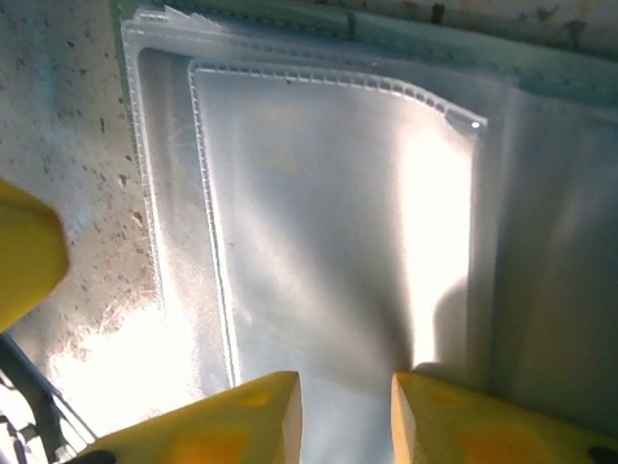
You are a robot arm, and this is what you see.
What's the distance to the point at x=95, y=178 from the camera position?
[A] 5.8 centimetres [B] 15.6 centimetres [C] 9.5 centimetres
[B] 15.6 centimetres

Taking depth into account, what's the distance between the point at x=279, y=12 and the point at x=1, y=293?
[A] 6.9 centimetres [B] 14.1 centimetres [C] 28.6 centimetres
[A] 6.9 centimetres

Check whether the distance from the camera to the point at x=161, y=407 exceeds 40 centimetres.
[A] No [B] Yes
[A] No

Pick the nearer of the point at x=279, y=12 and the point at x=164, y=299.
[A] the point at x=164, y=299 [B] the point at x=279, y=12
[B] the point at x=279, y=12

